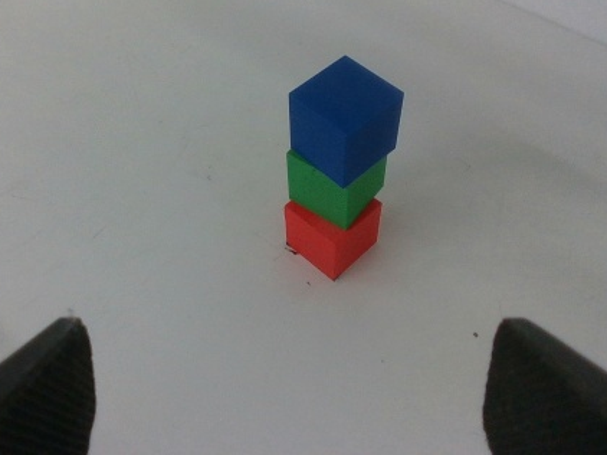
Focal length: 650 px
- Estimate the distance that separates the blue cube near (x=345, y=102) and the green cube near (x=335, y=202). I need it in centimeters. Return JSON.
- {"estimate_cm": 7.0}
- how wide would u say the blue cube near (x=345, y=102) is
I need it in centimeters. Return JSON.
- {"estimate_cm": 6.7}
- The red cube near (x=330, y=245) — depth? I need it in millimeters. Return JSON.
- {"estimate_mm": 450}
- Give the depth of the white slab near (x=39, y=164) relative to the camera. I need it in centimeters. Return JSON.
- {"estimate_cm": 57.0}
